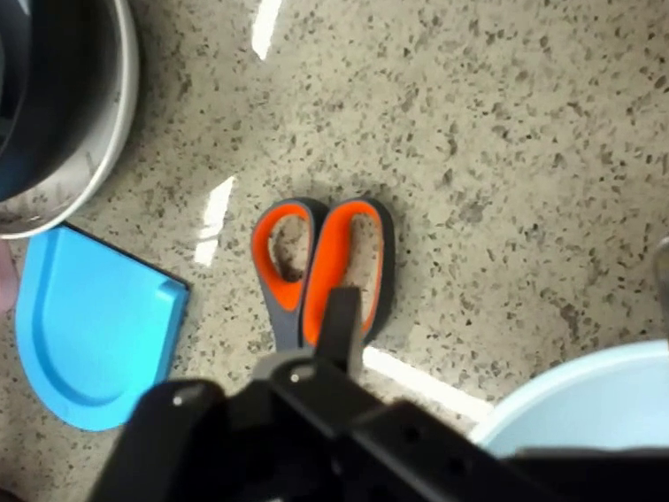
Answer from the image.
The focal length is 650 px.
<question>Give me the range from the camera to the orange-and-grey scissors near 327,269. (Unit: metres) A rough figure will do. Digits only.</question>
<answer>0.30</answer>
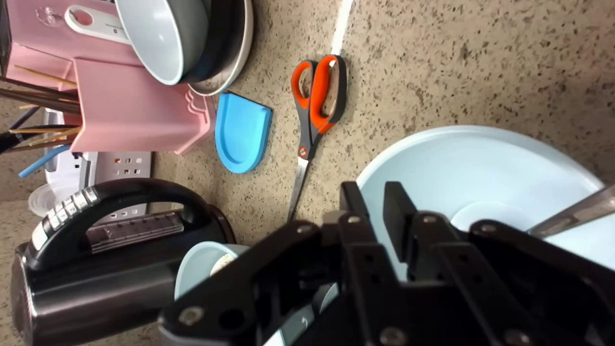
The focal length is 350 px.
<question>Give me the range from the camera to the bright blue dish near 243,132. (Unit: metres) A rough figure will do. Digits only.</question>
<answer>0.48</answer>
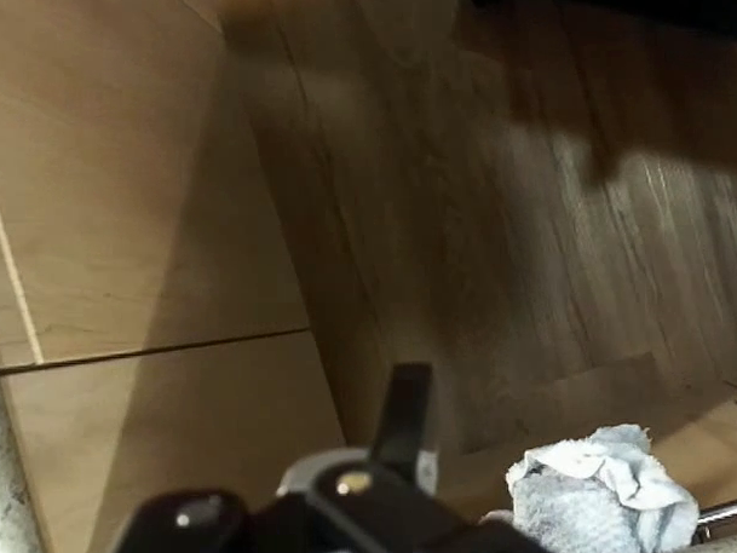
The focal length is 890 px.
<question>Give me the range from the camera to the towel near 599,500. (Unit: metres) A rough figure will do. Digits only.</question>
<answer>0.48</answer>
